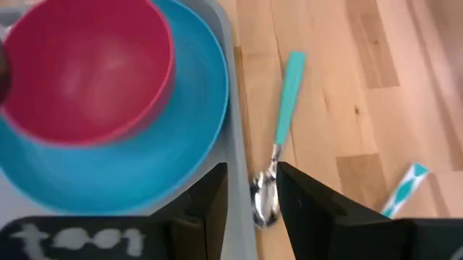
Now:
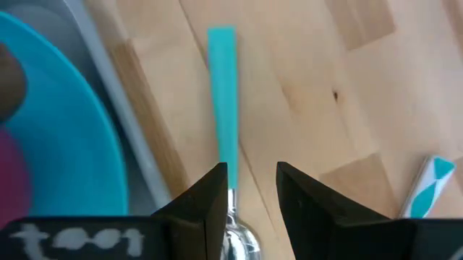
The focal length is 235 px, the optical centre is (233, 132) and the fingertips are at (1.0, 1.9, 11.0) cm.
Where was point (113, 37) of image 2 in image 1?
[234, 41]
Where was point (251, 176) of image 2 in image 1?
[292, 144]
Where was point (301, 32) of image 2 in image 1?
[342, 70]
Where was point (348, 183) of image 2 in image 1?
[356, 167]
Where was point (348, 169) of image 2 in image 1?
[357, 159]
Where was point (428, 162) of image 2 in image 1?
[411, 165]
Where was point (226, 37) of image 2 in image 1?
[300, 58]
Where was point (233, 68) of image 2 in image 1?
[299, 75]
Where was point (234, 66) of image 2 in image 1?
[300, 75]
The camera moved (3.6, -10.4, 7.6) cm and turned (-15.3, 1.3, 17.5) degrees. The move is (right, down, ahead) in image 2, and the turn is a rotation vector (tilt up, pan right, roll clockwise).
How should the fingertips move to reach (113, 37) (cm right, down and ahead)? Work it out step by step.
Same point in image 1: (234, 41)
Lens distortion: small
Corrected for the turn = (234, 41) rotated by (15.3, -1.3, -17.5) degrees = (186, -35)
Parallax in x = 186 - 113 = 73 px
Pixels from centre = 186 - 233 = -47 px
Depth = (focal length × move right - pixels from centre × move ahead) / parallax = (235 × 3.6 - (-47) × 7.6) / 73 = (846 - (-357.2)) / 73 = 1203.2 / 73 = 16.5 cm
Right of the camera = (x - centre x) × depth / focal length = (113 - 233) × 16.5 / 235 = -8.4 cm
Down from the camera = (y - centre y) × depth / focal length = (37 - 132) × 16.5 / 235 = -6.7 cm
From the fingertips = (right, down, depth) - fingertips = (-8.4, -6.7, 16.5) - (1.0, 1.9, 11.0) = (-9.4, -8.6, 5.5) cm
Is that point where the fingertips would close? no
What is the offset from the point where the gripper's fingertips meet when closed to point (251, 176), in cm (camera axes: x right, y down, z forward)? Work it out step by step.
Same point in image 1: (292, 144)
Lens distortion: small
Corrected for the turn = (292, 144) rotated by (15.3, -1.3, -17.5) degrees = (279, 63)
Parallax in y = 63 - 176 = -113 px
Pixels from centre = 63 - 132 = -69 px
Depth = (focal length × move down - pixels from centre × move ahead) / parallax = (235 × (-10.4) - (-69) × 7.6) / (-113) = (-2444 - (-524.4)) / (-113) = -1919.6 / (-113) = 17.0 cm
Right of the camera = (x - centre x) × depth / focal length = (251 - 233) × 17.0 / 235 = 1.3 cm
Down from the camera = (y - centre y) × depth / focal length = (176 - 132) × 17.0 / 235 = 3.2 cm
From the fingertips = (right, down, depth) - fingertips = (1.3, 3.2, 17.0) - (1.0, 1.9, 11.0) = (0.3, 1.3, 6.0) cm
Is that point where the fingertips would close? no
